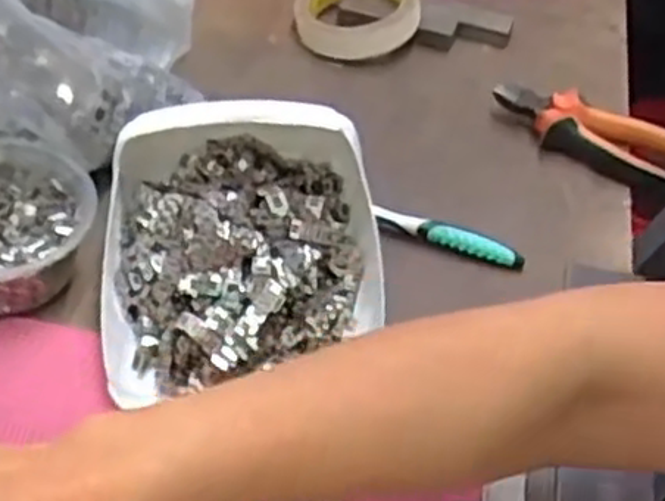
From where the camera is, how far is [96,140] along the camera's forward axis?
0.59 metres

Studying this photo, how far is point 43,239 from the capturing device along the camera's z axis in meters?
0.53

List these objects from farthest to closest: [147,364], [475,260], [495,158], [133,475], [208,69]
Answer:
[208,69] > [495,158] > [475,260] > [147,364] > [133,475]

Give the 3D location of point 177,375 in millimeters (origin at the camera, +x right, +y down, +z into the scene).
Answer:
(-82, 66, 491)

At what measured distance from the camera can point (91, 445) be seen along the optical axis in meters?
0.35

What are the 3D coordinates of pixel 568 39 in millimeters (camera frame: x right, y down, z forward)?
(196, -175, 783)

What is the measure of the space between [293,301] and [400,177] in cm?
15.9

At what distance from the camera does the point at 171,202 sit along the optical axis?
0.53 m

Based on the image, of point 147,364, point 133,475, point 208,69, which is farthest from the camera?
point 208,69

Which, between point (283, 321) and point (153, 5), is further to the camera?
point (153, 5)

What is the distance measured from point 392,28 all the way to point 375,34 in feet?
0.04

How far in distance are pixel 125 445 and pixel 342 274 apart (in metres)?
0.22

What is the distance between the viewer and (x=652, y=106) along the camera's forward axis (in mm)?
1272

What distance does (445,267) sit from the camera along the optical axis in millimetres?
594

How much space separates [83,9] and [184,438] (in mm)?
486

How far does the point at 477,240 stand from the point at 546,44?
25.8 cm

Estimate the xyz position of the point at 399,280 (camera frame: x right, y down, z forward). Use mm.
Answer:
(43, 19, 597)

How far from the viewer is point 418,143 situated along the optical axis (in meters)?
0.68

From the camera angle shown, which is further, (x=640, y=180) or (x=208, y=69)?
(x=208, y=69)

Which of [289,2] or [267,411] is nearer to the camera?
[267,411]

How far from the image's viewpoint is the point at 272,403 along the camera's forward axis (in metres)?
0.36

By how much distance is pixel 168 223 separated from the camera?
1.723ft

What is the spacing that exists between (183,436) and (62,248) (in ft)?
0.68
